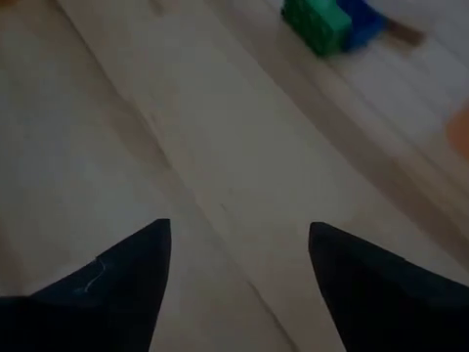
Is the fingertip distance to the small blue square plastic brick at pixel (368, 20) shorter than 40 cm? Yes.
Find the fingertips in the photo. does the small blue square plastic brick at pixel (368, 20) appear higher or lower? Higher.
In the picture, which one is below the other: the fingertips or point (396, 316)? Point (396, 316).
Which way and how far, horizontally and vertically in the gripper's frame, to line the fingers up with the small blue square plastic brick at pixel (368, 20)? Right: 11.5 cm and up: 8.6 cm.
